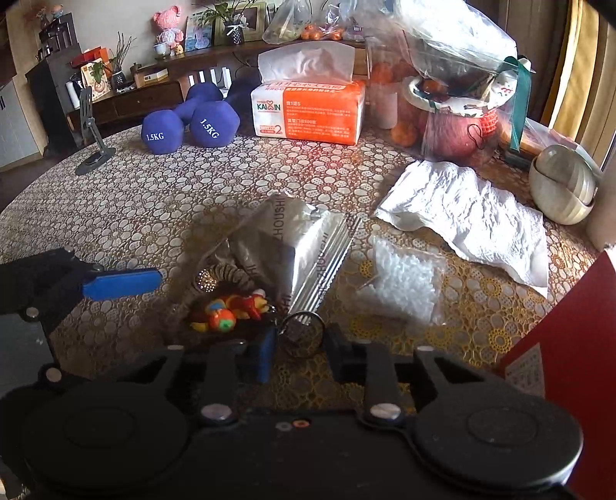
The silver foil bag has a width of 6.9cm.
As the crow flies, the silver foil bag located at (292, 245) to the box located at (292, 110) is 21.6cm.
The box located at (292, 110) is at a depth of 30.2cm.
